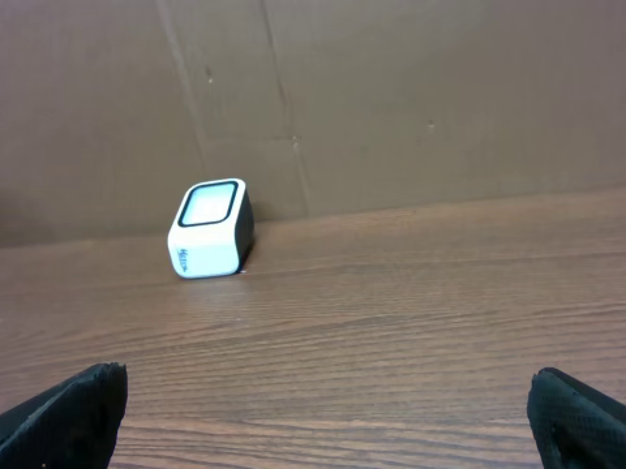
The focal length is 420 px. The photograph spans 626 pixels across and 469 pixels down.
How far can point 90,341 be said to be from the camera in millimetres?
464

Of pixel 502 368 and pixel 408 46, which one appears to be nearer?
pixel 502 368

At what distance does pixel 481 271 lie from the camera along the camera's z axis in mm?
435

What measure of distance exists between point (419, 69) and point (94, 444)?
0.543 m

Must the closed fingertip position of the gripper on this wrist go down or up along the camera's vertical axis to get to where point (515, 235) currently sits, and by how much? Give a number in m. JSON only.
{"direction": "up", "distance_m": 0.034}

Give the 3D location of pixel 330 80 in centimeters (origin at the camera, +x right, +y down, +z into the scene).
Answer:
(2.4, -20.5, 56.0)

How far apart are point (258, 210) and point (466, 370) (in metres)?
0.431

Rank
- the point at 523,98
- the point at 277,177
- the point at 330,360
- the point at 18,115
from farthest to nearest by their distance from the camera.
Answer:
the point at 18,115 > the point at 277,177 > the point at 523,98 > the point at 330,360

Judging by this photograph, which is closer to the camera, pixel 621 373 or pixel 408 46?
pixel 621 373

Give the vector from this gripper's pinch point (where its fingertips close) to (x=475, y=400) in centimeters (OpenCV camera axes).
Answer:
(11.3, 8.4, 20.2)

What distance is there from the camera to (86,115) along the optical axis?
2.163 ft

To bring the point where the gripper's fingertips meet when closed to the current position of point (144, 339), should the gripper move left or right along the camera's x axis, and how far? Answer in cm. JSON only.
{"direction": "left", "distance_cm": 17.9}

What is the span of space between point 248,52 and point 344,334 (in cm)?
39.5

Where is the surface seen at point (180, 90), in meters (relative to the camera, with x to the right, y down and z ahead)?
(-0.188, -0.206, 0.609)

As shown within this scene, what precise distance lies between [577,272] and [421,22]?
1.110ft

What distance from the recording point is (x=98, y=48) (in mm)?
606

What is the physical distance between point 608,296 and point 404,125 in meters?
0.320

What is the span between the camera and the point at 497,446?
26.3 cm

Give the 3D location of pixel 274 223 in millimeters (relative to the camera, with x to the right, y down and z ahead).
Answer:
(-59, -17, 660)

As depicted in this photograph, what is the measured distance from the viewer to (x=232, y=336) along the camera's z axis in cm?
42.2

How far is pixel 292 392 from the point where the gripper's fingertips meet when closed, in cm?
26.3

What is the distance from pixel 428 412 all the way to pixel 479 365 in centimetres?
6.0

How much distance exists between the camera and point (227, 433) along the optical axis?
31.7cm

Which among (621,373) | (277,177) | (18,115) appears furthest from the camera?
(18,115)

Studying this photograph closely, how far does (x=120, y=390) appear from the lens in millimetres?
97

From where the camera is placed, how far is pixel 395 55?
20.87 inches
